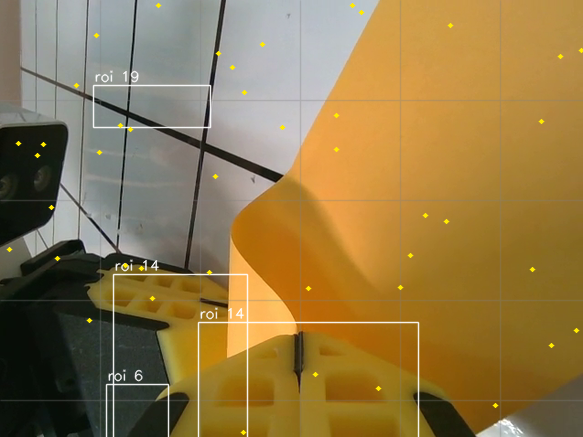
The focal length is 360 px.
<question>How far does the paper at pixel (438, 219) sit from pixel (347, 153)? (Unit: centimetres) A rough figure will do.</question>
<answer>4</answer>
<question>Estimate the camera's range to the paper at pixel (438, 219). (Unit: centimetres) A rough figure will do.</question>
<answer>9</answer>
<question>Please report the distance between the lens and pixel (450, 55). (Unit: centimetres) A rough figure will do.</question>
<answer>9</answer>
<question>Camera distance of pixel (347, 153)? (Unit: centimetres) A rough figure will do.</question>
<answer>11</answer>
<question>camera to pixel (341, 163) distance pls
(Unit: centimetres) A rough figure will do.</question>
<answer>12</answer>
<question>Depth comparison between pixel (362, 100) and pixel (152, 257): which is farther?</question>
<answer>pixel (152, 257)</answer>
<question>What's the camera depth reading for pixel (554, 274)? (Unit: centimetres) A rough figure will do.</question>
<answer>8</answer>
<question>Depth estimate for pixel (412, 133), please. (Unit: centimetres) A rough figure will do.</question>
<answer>10</answer>
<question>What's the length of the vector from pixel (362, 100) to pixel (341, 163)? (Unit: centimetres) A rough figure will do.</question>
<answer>2</answer>
